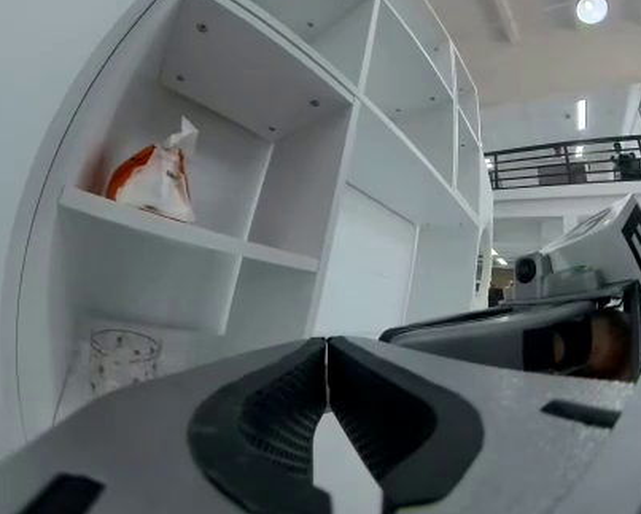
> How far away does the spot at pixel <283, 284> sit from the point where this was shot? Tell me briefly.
I'd estimate 12.9 inches.
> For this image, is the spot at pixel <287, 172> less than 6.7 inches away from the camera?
No
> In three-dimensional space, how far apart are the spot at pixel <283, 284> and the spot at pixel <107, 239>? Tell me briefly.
Looks like 11.5 inches.
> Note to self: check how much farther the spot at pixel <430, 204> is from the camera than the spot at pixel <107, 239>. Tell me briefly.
14.0 inches more distance.
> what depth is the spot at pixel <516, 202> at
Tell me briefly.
The spot at pixel <516, 202> sits about 120.6 inches away.
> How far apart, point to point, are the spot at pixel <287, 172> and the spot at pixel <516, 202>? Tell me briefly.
Estimated: 163.4 inches.
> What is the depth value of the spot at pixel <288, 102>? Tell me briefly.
The spot at pixel <288, 102> sits about 12.6 inches away.
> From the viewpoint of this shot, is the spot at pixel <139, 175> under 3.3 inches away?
No
